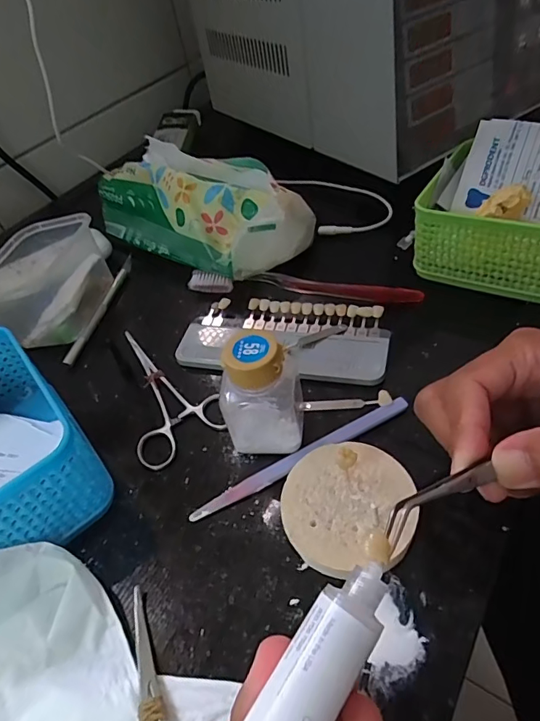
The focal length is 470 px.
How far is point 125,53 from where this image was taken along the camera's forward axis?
0.909 metres

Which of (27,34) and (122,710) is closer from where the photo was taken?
(122,710)

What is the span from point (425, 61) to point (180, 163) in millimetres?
239

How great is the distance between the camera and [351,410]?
0.947 feet

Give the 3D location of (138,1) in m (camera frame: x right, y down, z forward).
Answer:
(-0.226, -0.615, 0.798)

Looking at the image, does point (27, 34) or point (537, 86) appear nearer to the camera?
point (537, 86)

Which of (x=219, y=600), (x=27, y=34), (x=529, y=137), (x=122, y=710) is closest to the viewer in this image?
(x=122, y=710)

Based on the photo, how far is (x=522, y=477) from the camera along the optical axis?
0.563ft

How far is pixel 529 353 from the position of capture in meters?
0.199

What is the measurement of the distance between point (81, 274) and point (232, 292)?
0.126 meters

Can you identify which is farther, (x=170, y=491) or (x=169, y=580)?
(x=170, y=491)

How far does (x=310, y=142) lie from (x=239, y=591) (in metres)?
0.479

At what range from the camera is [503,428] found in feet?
0.725

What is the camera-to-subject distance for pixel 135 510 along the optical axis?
26.5cm

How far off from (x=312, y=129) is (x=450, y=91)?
0.152 meters

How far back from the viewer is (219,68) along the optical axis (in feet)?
1.992

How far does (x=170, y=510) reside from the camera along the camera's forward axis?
261 mm

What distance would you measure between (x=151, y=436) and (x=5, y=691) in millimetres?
139

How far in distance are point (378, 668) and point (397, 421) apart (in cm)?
12.8

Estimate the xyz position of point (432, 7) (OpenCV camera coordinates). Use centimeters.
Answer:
(13.7, -29.6, 39.1)

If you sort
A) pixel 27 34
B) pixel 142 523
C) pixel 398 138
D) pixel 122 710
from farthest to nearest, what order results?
1. pixel 27 34
2. pixel 398 138
3. pixel 142 523
4. pixel 122 710

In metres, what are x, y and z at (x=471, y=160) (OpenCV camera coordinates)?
(0.168, -0.167, 0.389)

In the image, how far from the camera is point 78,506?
9.77 inches
